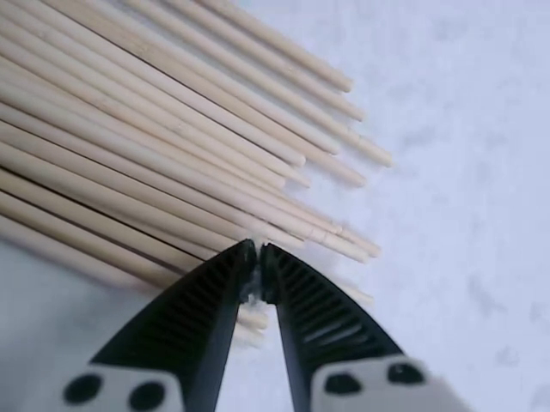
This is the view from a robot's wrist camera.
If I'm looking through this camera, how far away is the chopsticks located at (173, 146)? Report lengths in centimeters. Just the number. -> 14.7
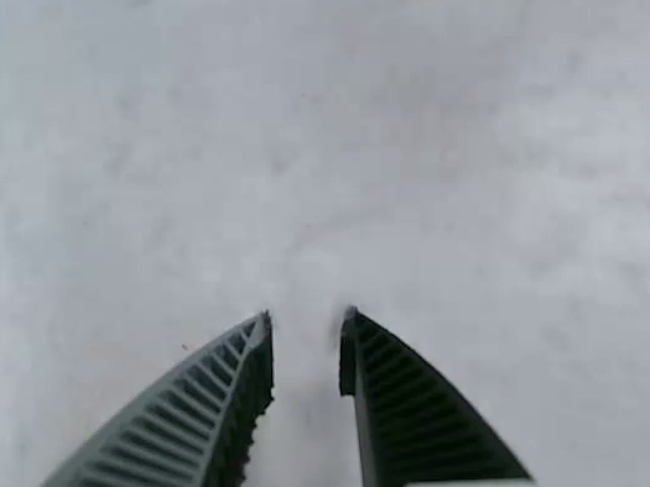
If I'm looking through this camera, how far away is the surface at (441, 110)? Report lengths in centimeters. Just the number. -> 14.7
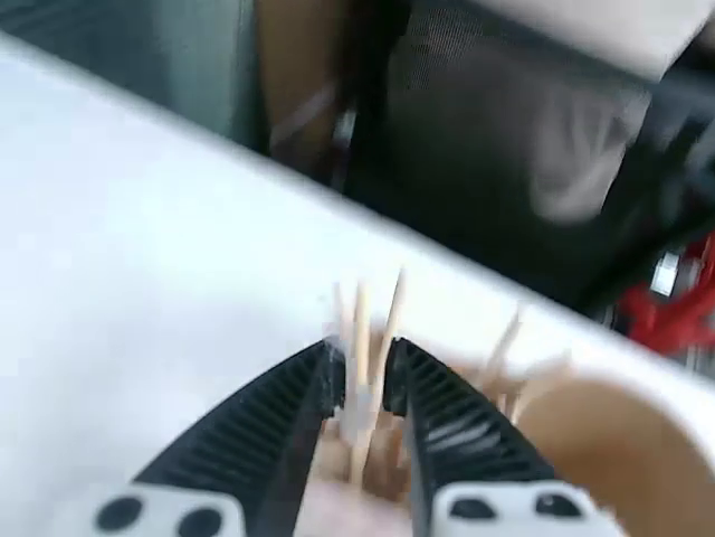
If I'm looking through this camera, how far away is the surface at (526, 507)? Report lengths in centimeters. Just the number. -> 7.4
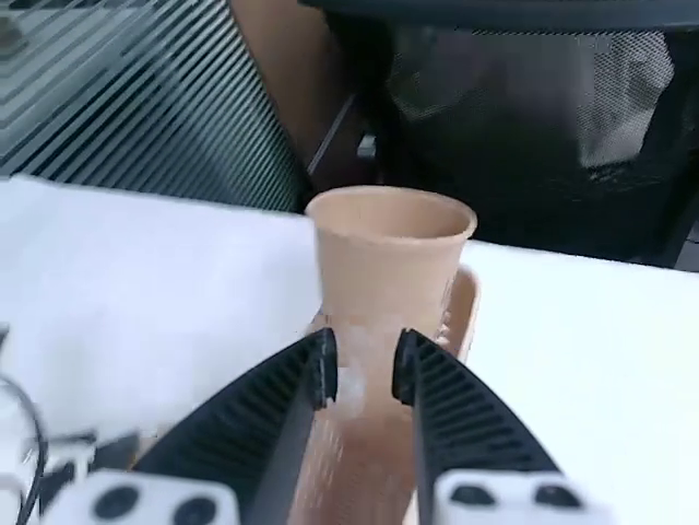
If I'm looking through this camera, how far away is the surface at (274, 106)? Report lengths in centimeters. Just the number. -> 111.6
